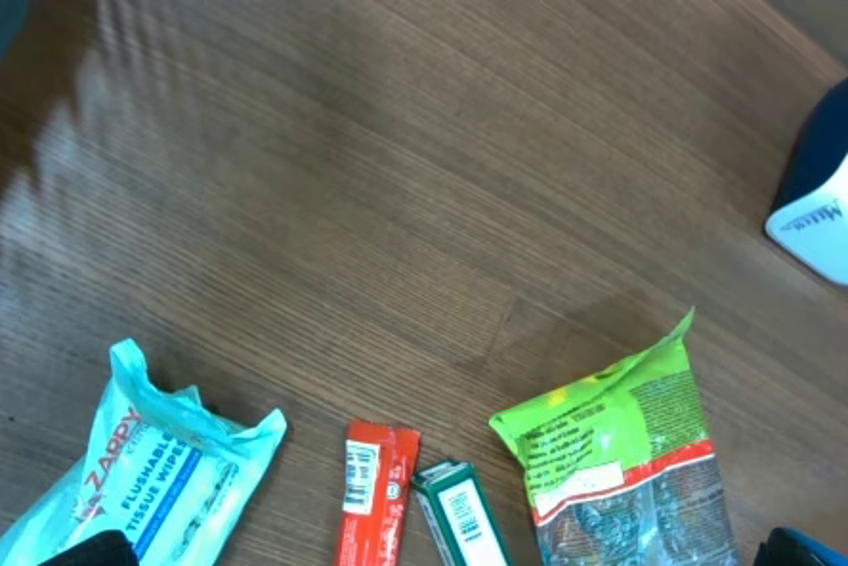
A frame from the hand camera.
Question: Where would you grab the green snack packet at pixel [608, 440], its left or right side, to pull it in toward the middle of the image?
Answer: left

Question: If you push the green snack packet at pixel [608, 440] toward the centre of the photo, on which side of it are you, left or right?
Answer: right

